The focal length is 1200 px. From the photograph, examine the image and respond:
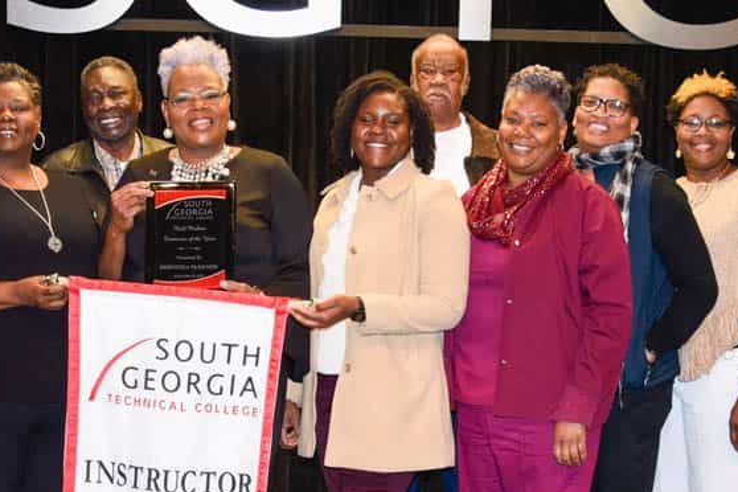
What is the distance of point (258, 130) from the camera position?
199 inches

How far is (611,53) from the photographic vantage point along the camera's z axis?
5.32 metres

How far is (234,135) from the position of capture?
5051 mm

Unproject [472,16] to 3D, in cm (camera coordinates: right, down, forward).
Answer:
(39, -87, 469)

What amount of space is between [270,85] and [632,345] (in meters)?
2.20

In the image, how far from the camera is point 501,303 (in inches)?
127

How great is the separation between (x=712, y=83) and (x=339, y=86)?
1.77 m

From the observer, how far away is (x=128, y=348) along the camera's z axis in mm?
3020

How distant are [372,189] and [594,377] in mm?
749

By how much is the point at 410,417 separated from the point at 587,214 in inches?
27.6

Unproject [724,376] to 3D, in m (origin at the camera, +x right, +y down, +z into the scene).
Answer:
(1.04, 0.39, 3.66)

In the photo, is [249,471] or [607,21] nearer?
[249,471]

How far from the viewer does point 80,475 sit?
3.02 metres

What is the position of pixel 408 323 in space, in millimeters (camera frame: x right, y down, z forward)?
(96, 196, 3040)

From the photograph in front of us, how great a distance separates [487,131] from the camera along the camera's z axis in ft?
13.9

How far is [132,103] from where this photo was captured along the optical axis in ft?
12.9

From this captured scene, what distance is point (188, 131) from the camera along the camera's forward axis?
3.16 metres

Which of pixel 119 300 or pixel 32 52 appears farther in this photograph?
pixel 32 52

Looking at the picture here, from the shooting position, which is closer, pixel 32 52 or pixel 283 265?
pixel 283 265

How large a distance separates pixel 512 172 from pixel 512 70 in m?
2.05

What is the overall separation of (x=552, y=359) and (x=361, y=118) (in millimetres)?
801
